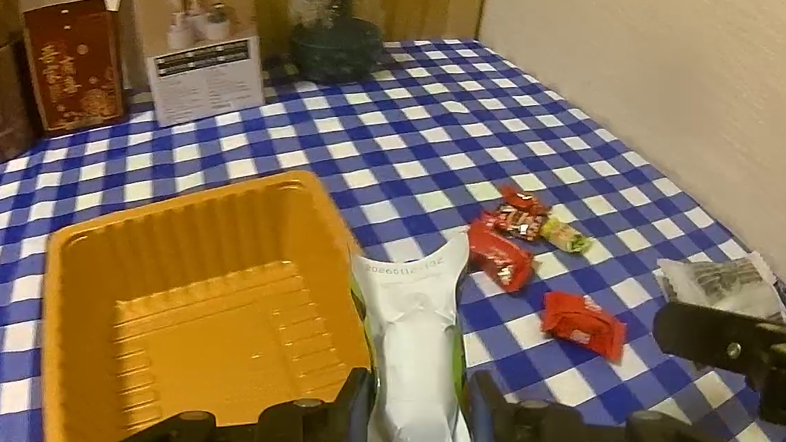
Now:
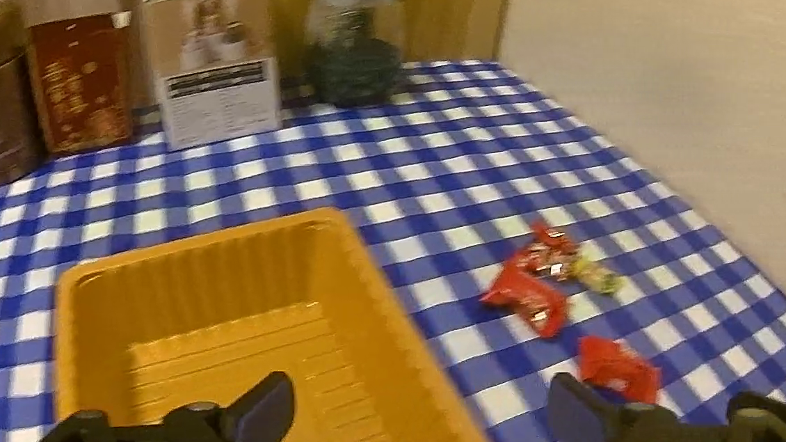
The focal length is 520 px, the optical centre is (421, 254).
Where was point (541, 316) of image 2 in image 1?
[505, 271]
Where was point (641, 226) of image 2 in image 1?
[614, 192]
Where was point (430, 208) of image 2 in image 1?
[405, 175]
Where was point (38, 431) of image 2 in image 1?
[28, 383]
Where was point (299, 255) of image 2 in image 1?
[273, 214]
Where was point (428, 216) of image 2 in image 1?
[402, 182]
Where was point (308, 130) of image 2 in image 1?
[290, 105]
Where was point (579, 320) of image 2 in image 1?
[545, 277]
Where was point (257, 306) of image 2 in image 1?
[234, 264]
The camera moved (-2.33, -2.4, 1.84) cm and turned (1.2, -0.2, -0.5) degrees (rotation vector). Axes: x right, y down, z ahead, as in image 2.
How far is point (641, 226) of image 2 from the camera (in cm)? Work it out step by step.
In image 1: (614, 192)
Lens distortion: too large to triangulate
Depth ≈ 51.7 cm
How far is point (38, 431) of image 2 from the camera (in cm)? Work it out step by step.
In image 1: (28, 383)
Lens distortion: too large to triangulate
Depth ≈ 26.5 cm
